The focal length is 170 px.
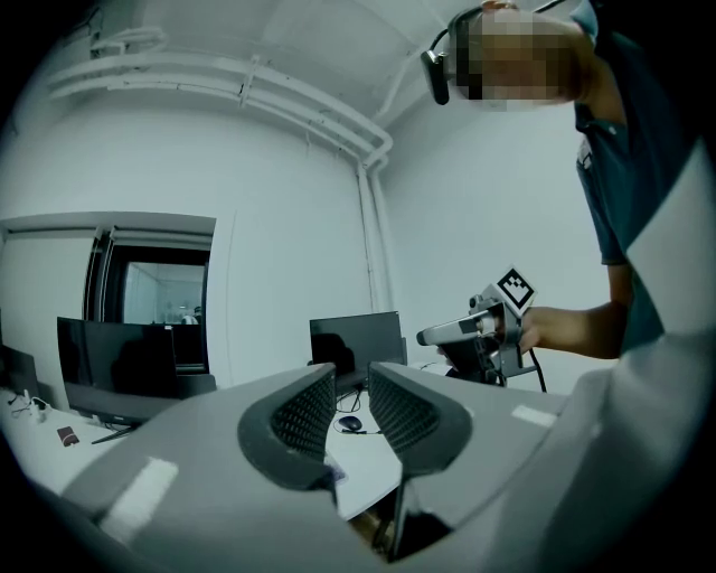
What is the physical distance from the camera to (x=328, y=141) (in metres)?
1.393

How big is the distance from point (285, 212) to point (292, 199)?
0.132 m

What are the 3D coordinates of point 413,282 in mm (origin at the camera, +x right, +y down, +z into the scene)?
(480, -22, 1384)

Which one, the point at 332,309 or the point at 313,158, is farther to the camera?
the point at 313,158

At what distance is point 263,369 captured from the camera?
0.755m

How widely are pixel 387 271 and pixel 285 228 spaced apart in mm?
874

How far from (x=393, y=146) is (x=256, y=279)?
198.5 cm

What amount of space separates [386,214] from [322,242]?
0.797 m

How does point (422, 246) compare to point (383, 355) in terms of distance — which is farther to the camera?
point (422, 246)

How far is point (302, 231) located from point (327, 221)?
24.5 cm

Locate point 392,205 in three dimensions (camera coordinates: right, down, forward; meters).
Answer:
(0.356, -0.803, 1.581)

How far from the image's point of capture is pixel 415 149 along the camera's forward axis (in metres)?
1.386

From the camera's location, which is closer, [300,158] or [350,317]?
[350,317]

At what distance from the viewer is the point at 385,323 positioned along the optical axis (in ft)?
3.351

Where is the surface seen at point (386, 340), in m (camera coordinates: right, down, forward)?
(0.184, 0.344, 1.002)

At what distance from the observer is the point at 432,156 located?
1265 mm

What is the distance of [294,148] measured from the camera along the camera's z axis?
1.184m

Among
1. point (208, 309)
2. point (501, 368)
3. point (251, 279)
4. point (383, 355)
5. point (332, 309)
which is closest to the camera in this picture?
point (501, 368)

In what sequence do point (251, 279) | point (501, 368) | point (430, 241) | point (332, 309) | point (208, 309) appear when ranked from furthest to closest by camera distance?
1. point (430, 241)
2. point (332, 309)
3. point (251, 279)
4. point (208, 309)
5. point (501, 368)

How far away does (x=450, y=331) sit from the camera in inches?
8.22

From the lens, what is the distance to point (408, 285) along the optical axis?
1.411m

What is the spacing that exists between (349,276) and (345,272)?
0.165 feet

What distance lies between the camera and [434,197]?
1.265 m
